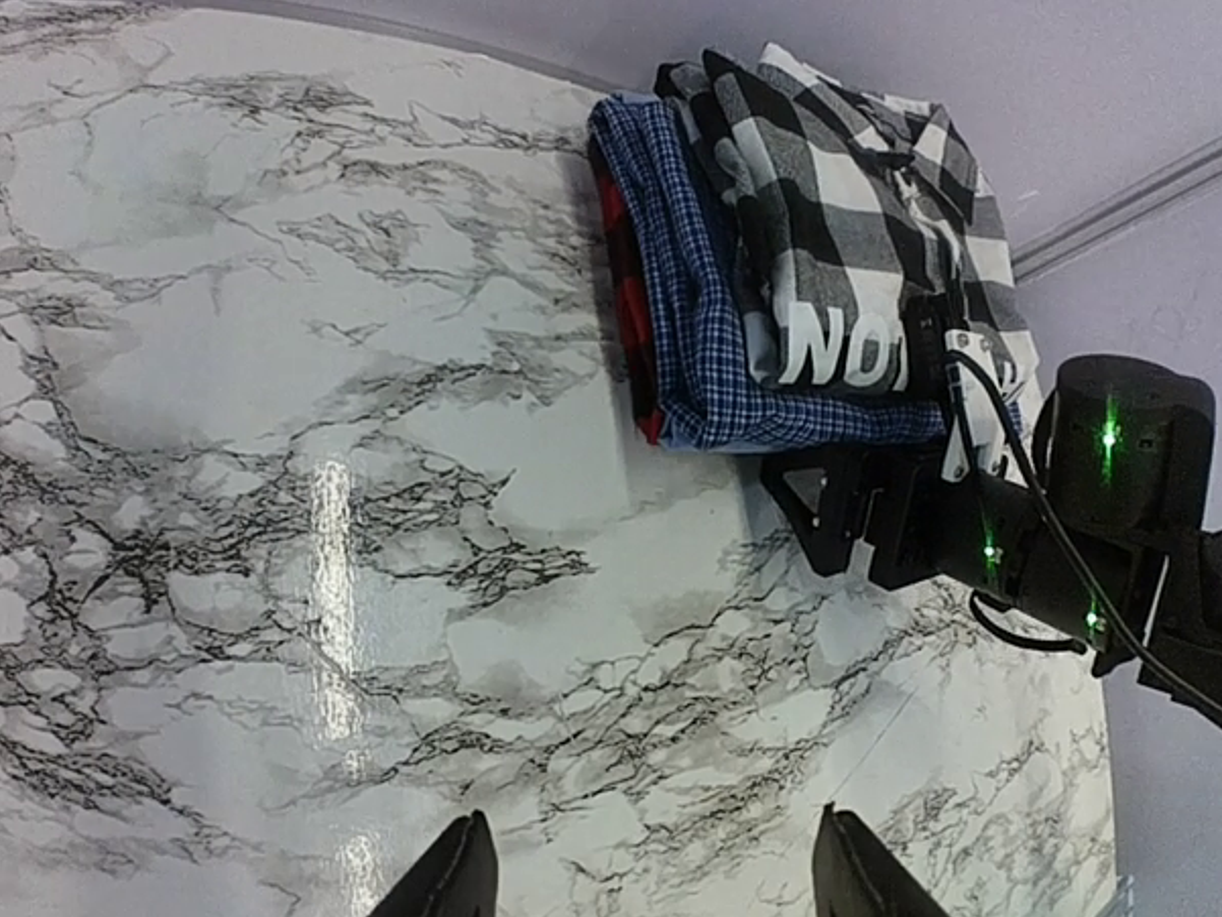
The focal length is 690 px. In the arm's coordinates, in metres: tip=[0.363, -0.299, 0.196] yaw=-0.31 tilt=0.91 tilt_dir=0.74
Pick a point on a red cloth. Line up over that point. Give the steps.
Red cloth: pixel (621, 236)
Going straight down, the gripper lands at: (398, 761)
Offset right in the picture ≈ 0.084 m
Offset up in the picture ≈ 0.261 m
Picture right, in the arm's axes = (cos(yaw), sin(yaw)) = (cos(-0.31), sin(-0.31)) = (0.952, -0.305)
Picture up, in the arm's axes = (-sin(yaw), cos(yaw)) = (0.305, 0.952)
Move = offset right · picture right + offset up · picture up = 0.084 · (0.952, -0.305) + 0.261 · (0.305, 0.952) = (0.160, 0.223) m
New position = tip + move = (0.363, -0.299) + (0.160, 0.223) = (0.523, -0.076) m
Length of the move = √(0.160² + 0.223²) = 0.274 m
Lined up before moving (within 0.02 m)? 0.274 ≥ 0.02, so no
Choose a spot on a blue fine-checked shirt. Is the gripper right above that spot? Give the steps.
Blue fine-checked shirt: pixel (714, 407)
Going straight down, the gripper lands at: (398, 761)
Offset right in the picture ≈ 0.104 m
Offset up in the picture ≈ 0.146 m
Picture right, in the arm's axes = (cos(yaw), sin(yaw)) = (cos(-0.31), sin(-0.31)) = (0.952, -0.305)
Picture up, in the arm's axes = (-sin(yaw), cos(yaw)) = (0.305, 0.952)
Move = offset right · picture right + offset up · picture up = 0.104 · (0.952, -0.305) + 0.146 · (0.305, 0.952) = (0.144, 0.107) m
New position = tip + move = (0.363, -0.299) + (0.144, 0.107) = (0.507, -0.192) m
Length of the move = √(0.144² + 0.107²) = 0.179 m
Lined up (within 0.02 m)? 0.179 ≥ 0.02, so no
